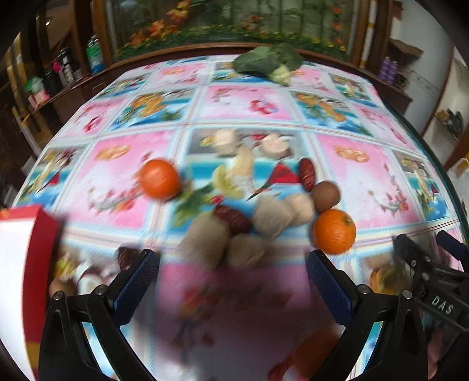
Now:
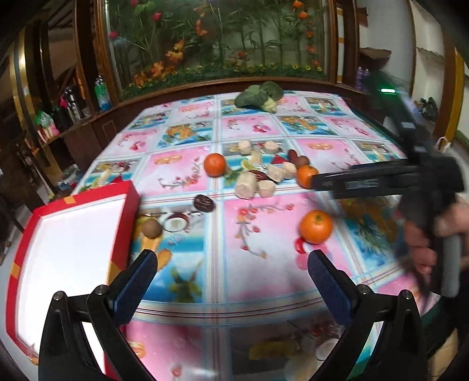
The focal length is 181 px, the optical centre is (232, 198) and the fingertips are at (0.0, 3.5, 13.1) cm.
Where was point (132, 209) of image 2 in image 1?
[45, 244]
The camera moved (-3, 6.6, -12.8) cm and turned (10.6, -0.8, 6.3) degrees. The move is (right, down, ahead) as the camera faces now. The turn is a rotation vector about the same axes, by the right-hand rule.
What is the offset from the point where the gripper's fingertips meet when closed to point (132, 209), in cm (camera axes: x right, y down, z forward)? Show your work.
In image 1: (45, 244)
Lens distortion: too large to triangulate
Depth by eye ≈ 20.2 cm
Right of the camera ≈ -12.6 cm
Down from the camera ≈ 1.4 cm
Offset = (right, down, depth) − fingertips = (-12.6, 1.4, 20.2) − (0.0, 3.5, 13.1) = (-12.6, -2.1, 7.1) cm
Between the fingers? no
